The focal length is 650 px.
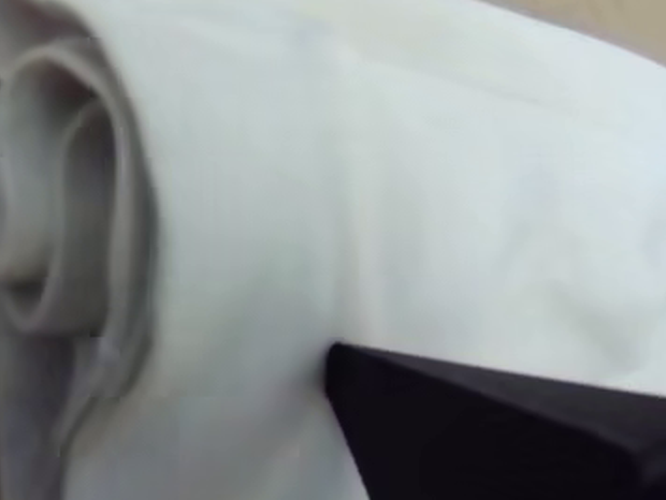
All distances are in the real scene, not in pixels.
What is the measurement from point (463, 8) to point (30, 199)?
0.140 meters

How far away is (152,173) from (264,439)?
56mm

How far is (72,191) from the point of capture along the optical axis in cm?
10.1

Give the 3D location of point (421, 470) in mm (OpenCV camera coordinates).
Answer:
(14, 32, 90)

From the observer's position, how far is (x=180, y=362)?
0.107 meters

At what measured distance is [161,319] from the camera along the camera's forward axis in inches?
4.03

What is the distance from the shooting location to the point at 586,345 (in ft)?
0.695

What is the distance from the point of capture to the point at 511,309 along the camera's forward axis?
0.185m

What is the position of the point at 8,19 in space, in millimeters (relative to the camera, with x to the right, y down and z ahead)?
(-59, -43, 104)

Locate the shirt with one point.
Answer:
(253, 145)

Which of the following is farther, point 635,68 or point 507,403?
point 635,68

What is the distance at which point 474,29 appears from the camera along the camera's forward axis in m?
0.186

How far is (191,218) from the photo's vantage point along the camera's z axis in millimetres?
104

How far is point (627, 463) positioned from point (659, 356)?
0.222 meters

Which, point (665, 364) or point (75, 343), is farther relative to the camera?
point (665, 364)

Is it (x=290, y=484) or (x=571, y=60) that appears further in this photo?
(x=571, y=60)

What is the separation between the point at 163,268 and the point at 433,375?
0.150 ft

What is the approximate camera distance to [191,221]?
0.340 ft
